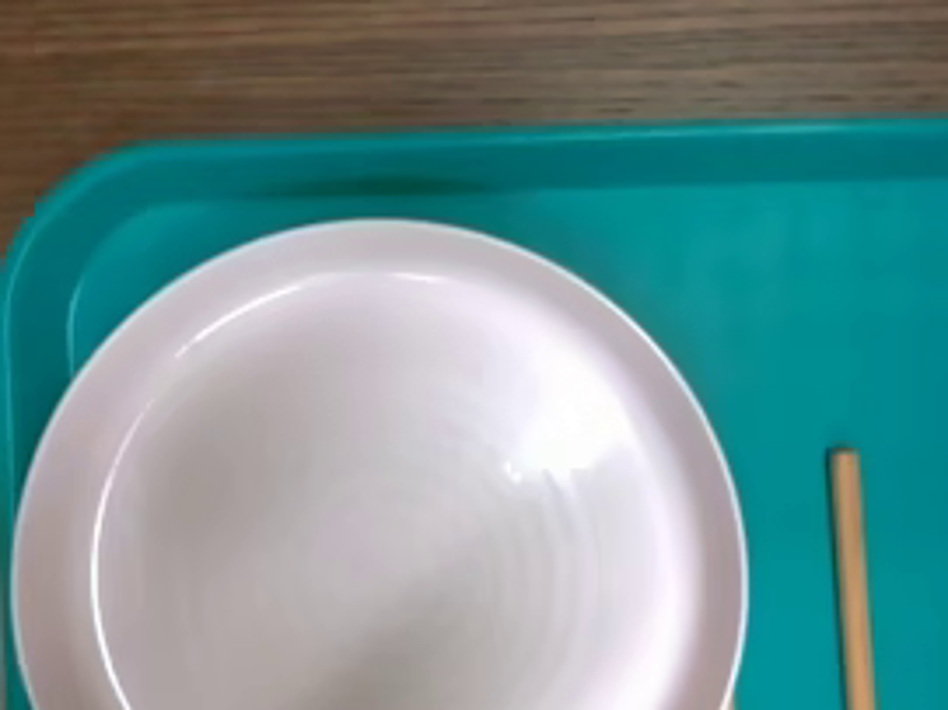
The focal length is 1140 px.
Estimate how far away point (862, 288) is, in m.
0.309
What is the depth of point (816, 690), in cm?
31.1
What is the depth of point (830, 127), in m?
0.294
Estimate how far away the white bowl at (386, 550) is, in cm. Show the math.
True size ≈ 18.6 cm
Edges: (15, 585), (743, 585)
Apparent size = 743 − 15 = 728 px
Depth = focal length × true size / apparent size = 1140 × 18.6 / 728 = 29.1 cm
